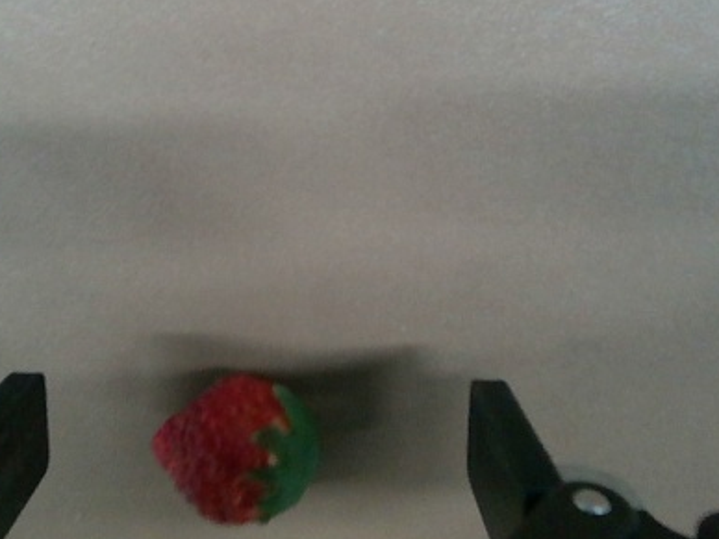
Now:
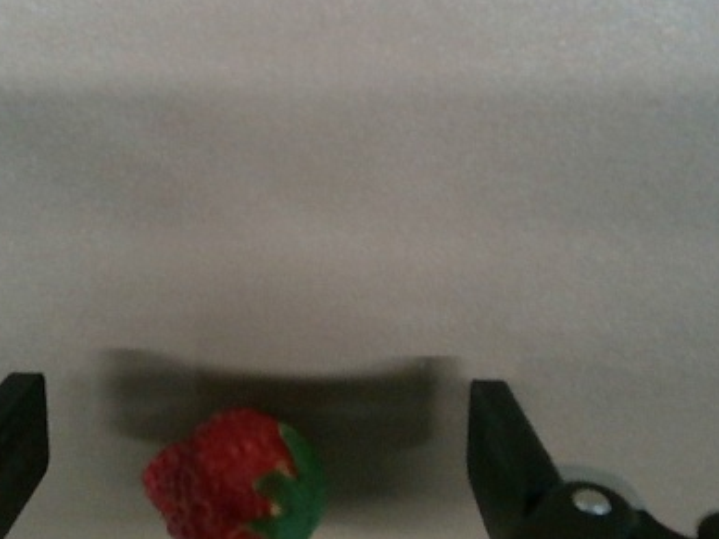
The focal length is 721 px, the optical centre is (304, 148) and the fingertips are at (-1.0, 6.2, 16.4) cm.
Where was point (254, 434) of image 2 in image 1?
[252, 395]
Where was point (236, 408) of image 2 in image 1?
[235, 375]
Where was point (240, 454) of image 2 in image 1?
[238, 413]
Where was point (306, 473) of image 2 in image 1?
[300, 427]
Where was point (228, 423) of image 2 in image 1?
[228, 387]
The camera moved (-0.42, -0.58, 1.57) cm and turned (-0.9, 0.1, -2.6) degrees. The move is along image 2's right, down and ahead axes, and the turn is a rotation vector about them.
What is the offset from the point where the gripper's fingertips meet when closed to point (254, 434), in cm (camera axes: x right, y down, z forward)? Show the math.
In image 1: (252, 395)
Lens distortion: small
With the camera's turn undone = (252, 395) rotated by (0.9, -0.1, 2.6) degrees = (240, 380)
Disparity in y = 380 - 434 = -54 px
Pixels from centre = 380 - 148 = 232 px
Depth = (focal length * move down - pixels from centre * move ahead) / disparity = (721 * (-0.58) - 232 * 1.57) / (-54) = (-418.18 - 364.24) / (-54) = -782.42 / (-54) = 14.5 cm
Right of the camera = (x - centre x) * depth / focal length = (254 - 304) * 14.5 / 721 = -1.0 cm
Down from the camera = (y - centre y) * depth / focal length = (434 - 148) * 14.5 / 721 = 5.8 cm
Offset = (right, down, depth) - fingertips = (-1.0, 5.8, 14.5) - (-1.0, 6.2, 16.4) = (0.0, -0.4, -1.9) cm
If I closed now, would that point be between the fingertips? yes
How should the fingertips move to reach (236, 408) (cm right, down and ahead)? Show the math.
In image 1: (235, 375)
Lens distortion: small
With the camera's turn undone = (235, 375) rotated by (0.9, -0.1, 2.6) degrees = (224, 359)
Disparity in y = 359 - 408 = -49 px
Pixels from centre = 359 - 148 = 211 px
Depth = (focal length * move down - pixels from centre * move ahead) / disparity = (721 * (-0.58) - 211 * 1.57) / (-49) = (-418.18 - 331.27) / (-49) = -749.45 / (-49) = 15.3 cm
Right of the camera = (x - centre x) * depth / focal length = (236 - 304) * 15.3 / 721 = -1.4 cm
Down from the camera = (y - centre y) * depth / focal length = (408 - 148) * 15.3 / 721 = 5.5 cm
Offset = (right, down, depth) - fingertips = (-1.4, 5.5, 15.3) - (-1.0, 6.2, 16.4) = (-0.4, -0.7, -1.1) cm
If I closed now, would that point be between the fingertips? yes
